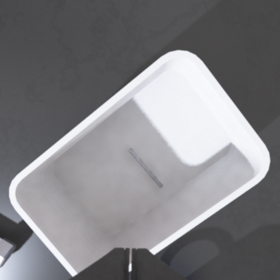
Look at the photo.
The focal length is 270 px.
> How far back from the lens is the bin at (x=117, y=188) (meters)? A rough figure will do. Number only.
0.27
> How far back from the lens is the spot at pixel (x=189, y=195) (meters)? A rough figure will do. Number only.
0.23
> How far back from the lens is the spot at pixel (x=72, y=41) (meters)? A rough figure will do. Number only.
0.25
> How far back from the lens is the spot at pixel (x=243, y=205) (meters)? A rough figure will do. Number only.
0.27
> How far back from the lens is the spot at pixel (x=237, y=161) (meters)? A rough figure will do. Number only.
0.22
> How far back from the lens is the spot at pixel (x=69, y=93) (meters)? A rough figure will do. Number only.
0.26
